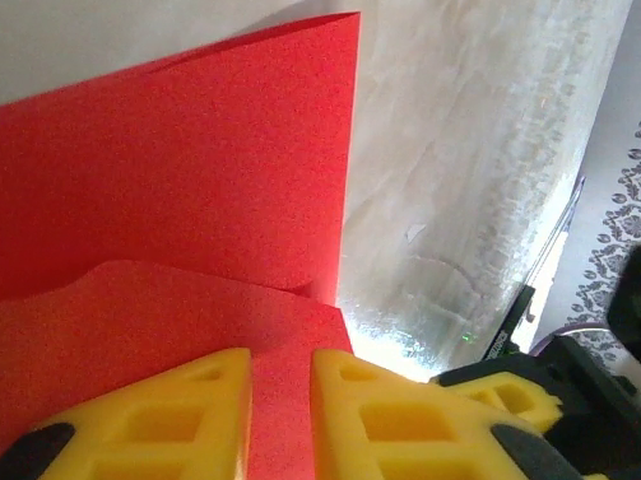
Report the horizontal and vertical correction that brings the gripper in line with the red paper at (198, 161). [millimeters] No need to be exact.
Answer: left 12, up 44
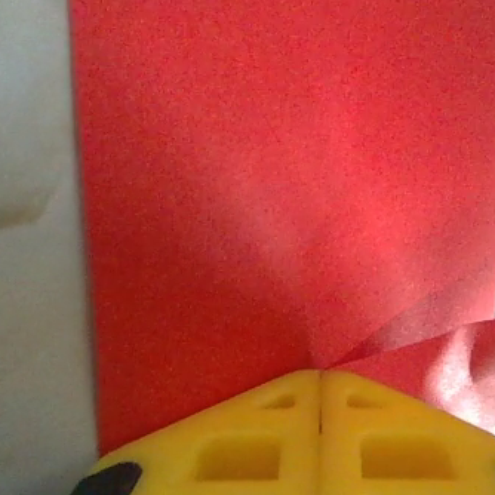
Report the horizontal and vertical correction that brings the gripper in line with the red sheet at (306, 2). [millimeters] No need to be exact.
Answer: left 2, up 60
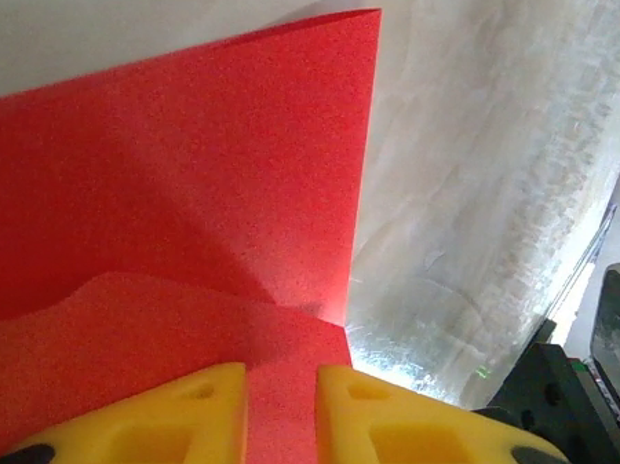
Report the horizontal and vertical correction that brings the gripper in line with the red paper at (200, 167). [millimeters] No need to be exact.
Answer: left 11, up 44
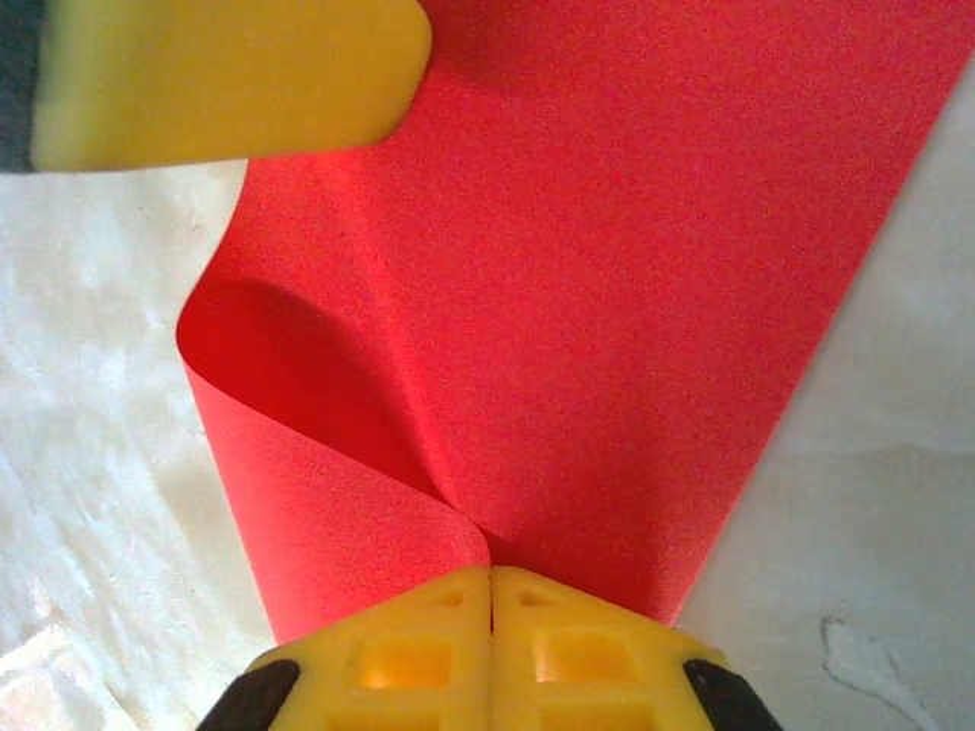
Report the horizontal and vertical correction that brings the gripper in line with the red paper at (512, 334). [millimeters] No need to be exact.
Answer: right 3, up 40
